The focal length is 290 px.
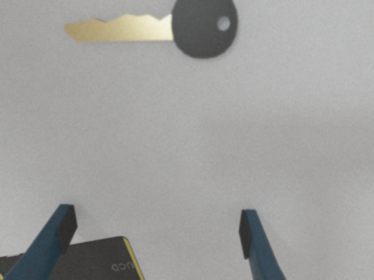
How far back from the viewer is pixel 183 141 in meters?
0.106

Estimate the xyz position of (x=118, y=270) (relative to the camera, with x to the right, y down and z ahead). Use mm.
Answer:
(-31, 59, 133)

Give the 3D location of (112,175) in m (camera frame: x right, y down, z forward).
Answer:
(-0.028, 0.013, 0.112)

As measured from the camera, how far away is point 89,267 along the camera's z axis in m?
0.133

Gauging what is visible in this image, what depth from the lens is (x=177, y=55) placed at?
3.65 inches

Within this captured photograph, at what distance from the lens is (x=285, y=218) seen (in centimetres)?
12.1

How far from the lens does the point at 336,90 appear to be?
0.321ft

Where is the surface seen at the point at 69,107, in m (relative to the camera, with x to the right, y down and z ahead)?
(-0.040, -0.011, 0.100)

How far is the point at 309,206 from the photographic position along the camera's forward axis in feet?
0.390

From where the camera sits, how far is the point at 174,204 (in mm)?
118

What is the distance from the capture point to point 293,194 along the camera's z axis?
0.382ft

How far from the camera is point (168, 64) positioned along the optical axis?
0.094m

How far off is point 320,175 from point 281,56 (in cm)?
4.9
